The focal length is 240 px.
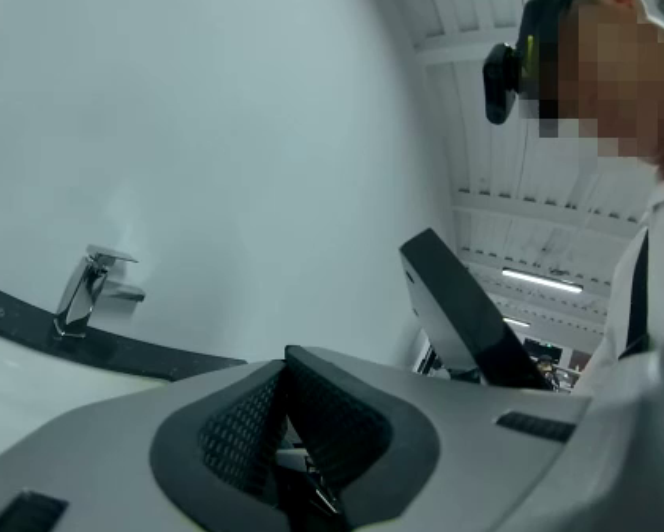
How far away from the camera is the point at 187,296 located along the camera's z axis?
50.4 cm

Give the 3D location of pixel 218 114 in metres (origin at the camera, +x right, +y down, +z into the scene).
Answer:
(-0.247, -0.342, 0.432)

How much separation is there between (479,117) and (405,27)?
3.073 feet

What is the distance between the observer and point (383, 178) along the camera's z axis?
1134 millimetres

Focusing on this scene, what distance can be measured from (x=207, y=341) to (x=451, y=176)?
2.686 metres

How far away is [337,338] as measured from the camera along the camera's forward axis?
1.167 meters

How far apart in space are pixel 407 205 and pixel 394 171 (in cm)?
30.4

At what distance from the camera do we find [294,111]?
60.3cm

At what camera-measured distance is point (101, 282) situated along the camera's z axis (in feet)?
0.967

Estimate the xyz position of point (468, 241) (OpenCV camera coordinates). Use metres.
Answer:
(2.055, -0.321, 3.451)

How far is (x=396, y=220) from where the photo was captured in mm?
1378

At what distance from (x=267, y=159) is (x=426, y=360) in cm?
296.8

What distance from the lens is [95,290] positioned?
0.288 m

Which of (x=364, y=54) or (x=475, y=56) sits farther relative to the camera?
(x=475, y=56)

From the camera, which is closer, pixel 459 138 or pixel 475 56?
pixel 475 56

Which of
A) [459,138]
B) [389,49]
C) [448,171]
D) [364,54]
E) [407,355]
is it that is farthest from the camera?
[407,355]

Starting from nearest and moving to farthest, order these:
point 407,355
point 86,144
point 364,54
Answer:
point 86,144, point 364,54, point 407,355

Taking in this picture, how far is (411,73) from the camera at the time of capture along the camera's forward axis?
1192 mm

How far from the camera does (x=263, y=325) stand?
738 millimetres

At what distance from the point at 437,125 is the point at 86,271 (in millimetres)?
2254

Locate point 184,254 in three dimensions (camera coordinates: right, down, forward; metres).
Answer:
(-0.330, -0.020, 0.470)

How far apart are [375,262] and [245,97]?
0.999m

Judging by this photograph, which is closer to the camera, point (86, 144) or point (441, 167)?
point (86, 144)
